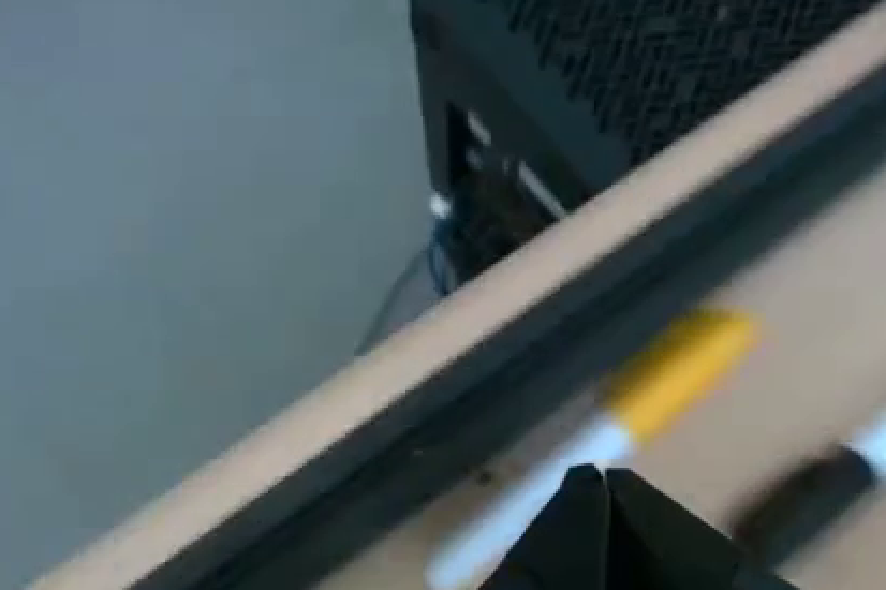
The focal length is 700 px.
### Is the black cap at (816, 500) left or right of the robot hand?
The side of the gripper that the black cap at (816, 500) is on is the right.

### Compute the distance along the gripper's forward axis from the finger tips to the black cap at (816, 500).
Ignoring sideways offset, the black cap at (816, 500) is ahead of the fingertips along the gripper's axis by 4.0 cm.

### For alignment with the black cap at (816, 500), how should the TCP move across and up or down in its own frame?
The alignment correction needed for the black cap at (816, 500) in the gripper's own frame is 5.4 cm right and 2.5 cm down.

